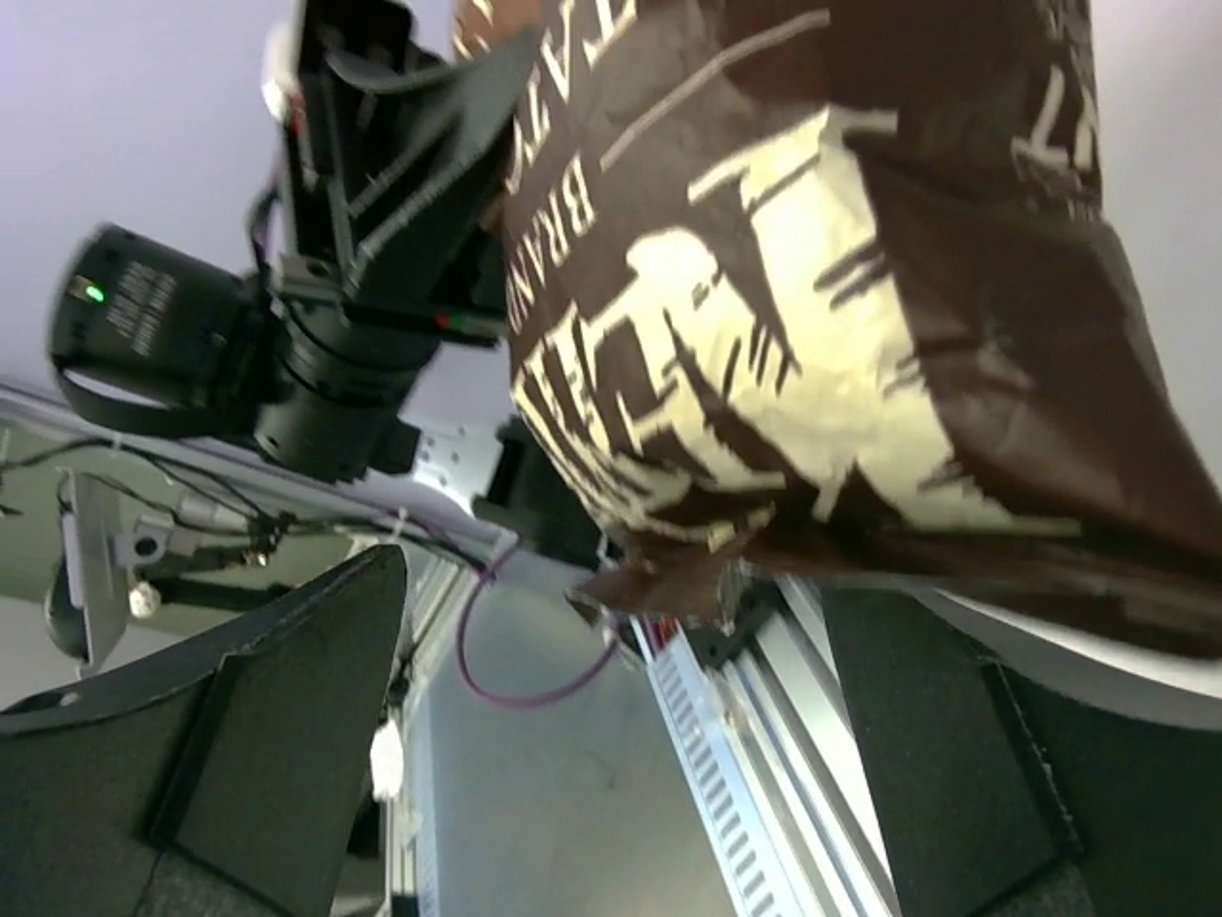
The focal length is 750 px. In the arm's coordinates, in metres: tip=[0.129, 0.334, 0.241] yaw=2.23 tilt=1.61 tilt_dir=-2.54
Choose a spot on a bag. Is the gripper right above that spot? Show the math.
Bag: pixel (829, 339)
Spot straight below the gripper: (1181, 791)
Gap right in the picture ≈ 0.072 m (as if seen from straight overhead; perspective puts the point's pixel left of the landing spot)
Gap up in the picture ≈ -0.019 m (as if seen from straight overhead; perspective puts the point's pixel above the landing spot)
Picture right, in the arm's axes = (cos(yaw), sin(yaw)) = (cos(2.23), sin(2.23)) = (-0.612, 0.790)
Picture up, in the arm's axes = (-sin(yaw), cos(yaw)) = (-0.790, -0.612)
Move = gap right × picture right + gap up × picture up = 0.072 × (-0.612, 0.790) + (-0.019) × (-0.790, -0.612) = (-0.029, 0.069) m
New position = tip + move = (0.129, 0.334) + (-0.029, 0.069) = (0.100, 0.403) m
Distance to move = √((-0.029)² + 0.069²) = 0.075 m
Lined up (within 0.02 m)? 0.075 ≥ 0.02, so no
